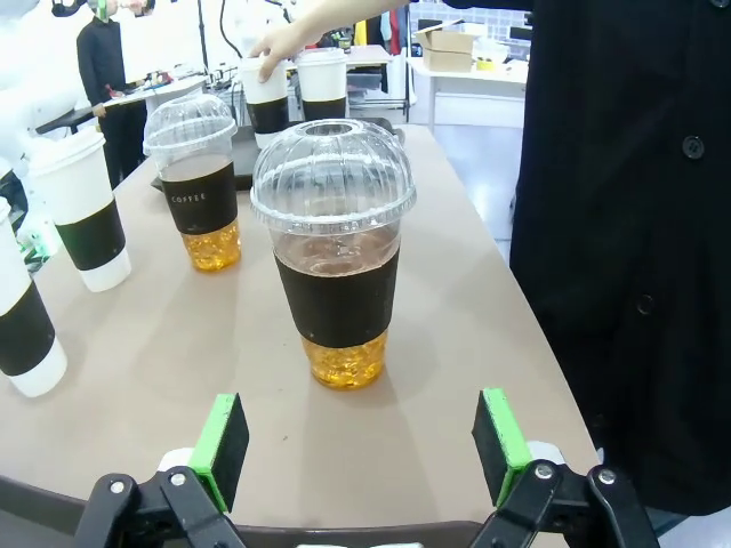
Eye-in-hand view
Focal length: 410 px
The range from the camera to the surface at 210,364 is 31.3 cm.
Comparing the surface at 538,523 and the surface at 175,40, the smaller distance from the camera belongs to the surface at 538,523.
The depth of the surface at 412,143 minus the depth of the surface at 529,453 comes out to 63.7 cm.
The surface at 367,167 and the surface at 143,476 are 24.0 cm apart.
In camera coordinates, the surface at 143,476 has a depth of 22.8 cm.
Measured point to point, the surface at 529,453 and the surface at 538,523 are 2.7 cm apart.
The picture puts the surface at 367,167 at a depth of 19.4 cm.
The surface at 210,364 and the surface at 175,40 are 248.4 cm apart.
